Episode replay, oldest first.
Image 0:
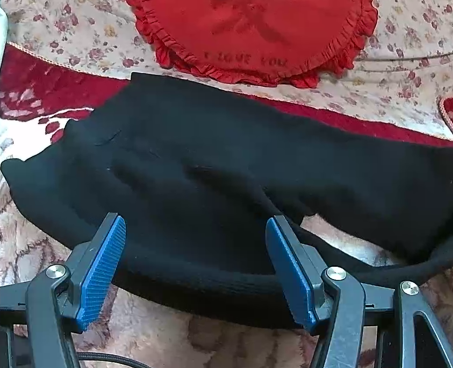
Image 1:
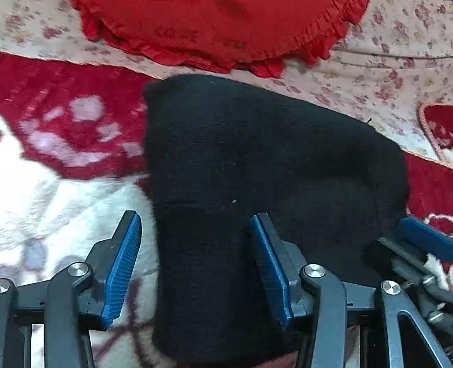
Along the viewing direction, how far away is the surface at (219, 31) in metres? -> 0.282 meters from the camera.
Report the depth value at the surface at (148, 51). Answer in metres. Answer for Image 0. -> I'd estimate 0.470 meters.
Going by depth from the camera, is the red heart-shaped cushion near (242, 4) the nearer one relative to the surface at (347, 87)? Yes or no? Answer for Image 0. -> Yes
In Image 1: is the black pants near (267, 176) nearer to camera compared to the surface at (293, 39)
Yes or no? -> Yes
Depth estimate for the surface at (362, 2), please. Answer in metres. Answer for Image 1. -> That's 0.299 meters.
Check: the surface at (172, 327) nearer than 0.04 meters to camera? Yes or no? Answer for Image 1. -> No
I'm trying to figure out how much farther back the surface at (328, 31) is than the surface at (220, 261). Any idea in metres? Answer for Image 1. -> About 0.216 meters further away.
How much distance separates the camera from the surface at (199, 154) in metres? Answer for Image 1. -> 0.122 meters or so.
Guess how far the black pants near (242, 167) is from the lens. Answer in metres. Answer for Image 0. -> 0.230 meters from the camera.
